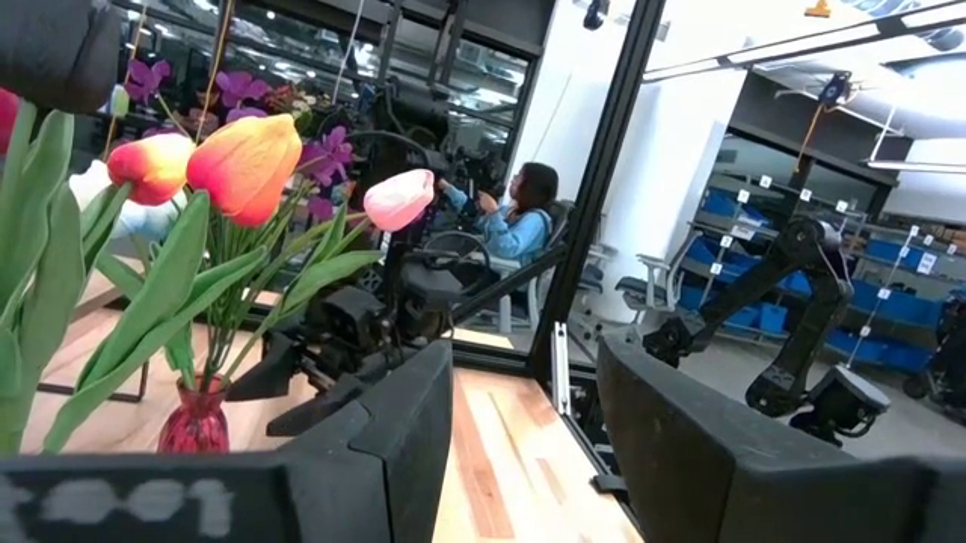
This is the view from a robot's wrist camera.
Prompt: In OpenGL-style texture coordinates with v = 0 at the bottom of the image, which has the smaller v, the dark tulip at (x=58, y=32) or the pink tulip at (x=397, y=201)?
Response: the pink tulip

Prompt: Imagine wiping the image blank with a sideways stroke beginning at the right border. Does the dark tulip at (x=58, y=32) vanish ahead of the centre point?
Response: no

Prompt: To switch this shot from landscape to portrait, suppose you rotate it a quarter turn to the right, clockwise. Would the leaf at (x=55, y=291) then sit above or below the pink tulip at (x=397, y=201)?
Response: above

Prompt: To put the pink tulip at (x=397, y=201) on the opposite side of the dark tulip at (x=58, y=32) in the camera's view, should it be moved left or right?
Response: left

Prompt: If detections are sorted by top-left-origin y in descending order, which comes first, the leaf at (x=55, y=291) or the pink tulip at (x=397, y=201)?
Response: the leaf

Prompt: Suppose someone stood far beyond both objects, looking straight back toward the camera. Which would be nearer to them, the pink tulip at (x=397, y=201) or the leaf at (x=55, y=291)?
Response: the pink tulip

